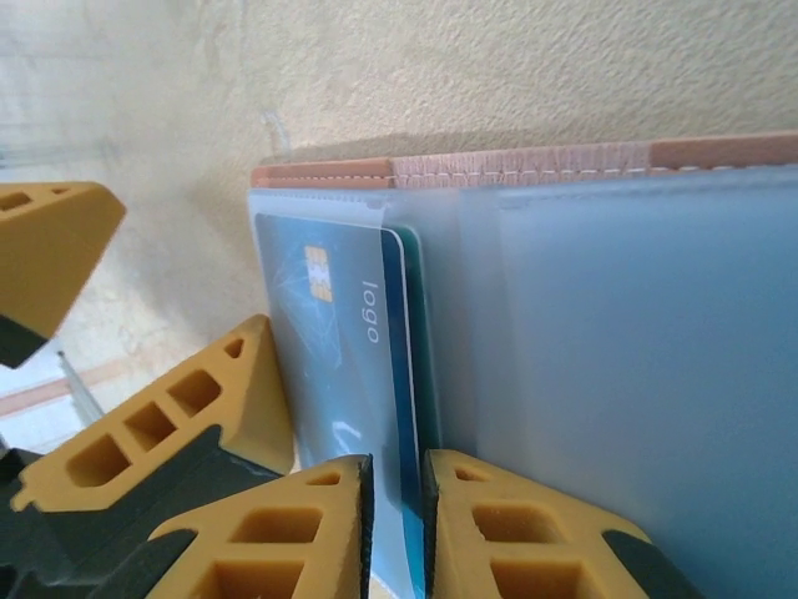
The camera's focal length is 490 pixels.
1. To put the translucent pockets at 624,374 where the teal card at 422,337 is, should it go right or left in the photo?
Left.
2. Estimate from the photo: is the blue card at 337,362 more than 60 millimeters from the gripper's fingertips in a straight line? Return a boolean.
False
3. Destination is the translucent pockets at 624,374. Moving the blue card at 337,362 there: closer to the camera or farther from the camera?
Closer.
